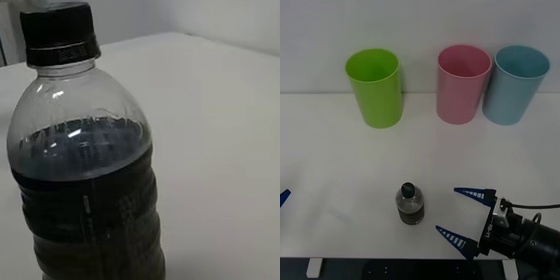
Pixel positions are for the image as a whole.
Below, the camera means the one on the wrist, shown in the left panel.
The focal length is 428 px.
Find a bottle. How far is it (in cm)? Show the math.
Pixel: (95, 197)
Endpoints: (22, 197), (153, 168)
Size in the image = √((153 − 22)² + (197 − 168)²) = 134 px
Actual size ≈ 6.1 cm
Depth = focal length × actual size / size in the image = 428 × 6.1 / 134 = 19.5 cm
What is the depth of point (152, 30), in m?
1.094
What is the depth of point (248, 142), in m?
0.458
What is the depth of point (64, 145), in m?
0.174
